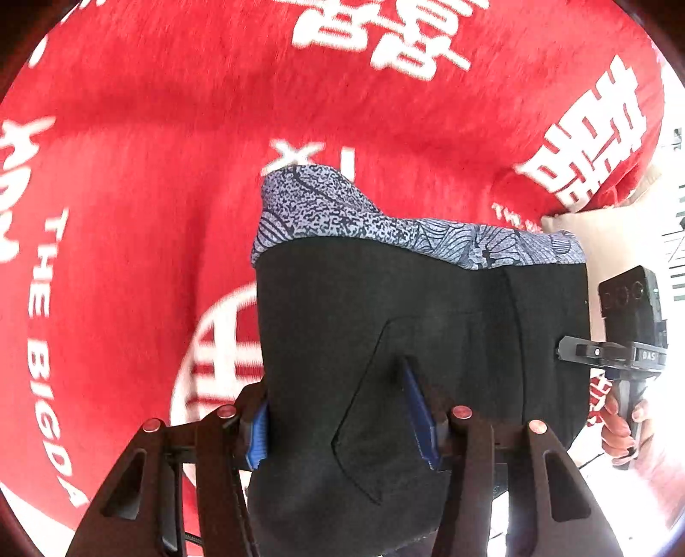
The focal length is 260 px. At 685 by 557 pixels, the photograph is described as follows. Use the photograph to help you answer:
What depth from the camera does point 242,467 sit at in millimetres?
60

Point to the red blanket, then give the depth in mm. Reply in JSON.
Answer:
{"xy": [171, 129], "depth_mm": 206}

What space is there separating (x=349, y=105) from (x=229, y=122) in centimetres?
13.8

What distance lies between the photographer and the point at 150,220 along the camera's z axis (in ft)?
0.622

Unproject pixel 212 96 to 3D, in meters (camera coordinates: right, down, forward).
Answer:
(-0.140, -0.204, 0.194)

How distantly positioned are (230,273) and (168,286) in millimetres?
62

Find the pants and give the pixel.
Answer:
(420, 326)

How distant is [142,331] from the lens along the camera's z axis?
17.3 cm

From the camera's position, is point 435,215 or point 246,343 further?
point 435,215

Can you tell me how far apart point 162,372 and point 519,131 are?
0.485 meters

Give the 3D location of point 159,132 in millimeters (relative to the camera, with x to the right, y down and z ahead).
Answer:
(-206, -176, 198)

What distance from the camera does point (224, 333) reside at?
0.216m

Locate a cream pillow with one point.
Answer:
[600,232]

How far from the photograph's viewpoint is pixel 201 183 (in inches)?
8.90

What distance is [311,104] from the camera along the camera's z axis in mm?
234

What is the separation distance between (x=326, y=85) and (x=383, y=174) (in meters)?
0.128

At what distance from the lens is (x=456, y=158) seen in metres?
0.328

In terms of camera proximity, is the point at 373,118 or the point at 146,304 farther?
the point at 373,118

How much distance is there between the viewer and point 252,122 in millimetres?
246

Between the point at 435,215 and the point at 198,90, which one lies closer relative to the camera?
the point at 198,90
